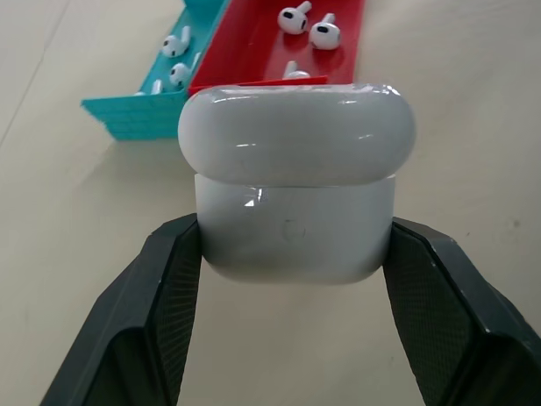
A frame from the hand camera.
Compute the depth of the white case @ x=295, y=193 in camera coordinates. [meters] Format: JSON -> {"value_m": 0.081}
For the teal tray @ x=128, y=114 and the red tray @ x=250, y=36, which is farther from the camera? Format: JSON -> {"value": "red tray"}
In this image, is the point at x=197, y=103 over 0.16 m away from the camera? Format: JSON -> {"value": false}
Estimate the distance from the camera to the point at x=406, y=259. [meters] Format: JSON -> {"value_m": 0.081}
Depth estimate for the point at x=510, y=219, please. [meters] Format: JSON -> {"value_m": 0.135}
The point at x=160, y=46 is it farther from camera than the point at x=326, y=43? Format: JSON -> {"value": true}
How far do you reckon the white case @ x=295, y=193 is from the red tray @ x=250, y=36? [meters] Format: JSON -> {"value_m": 0.234}
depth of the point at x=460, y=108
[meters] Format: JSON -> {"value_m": 0.173}
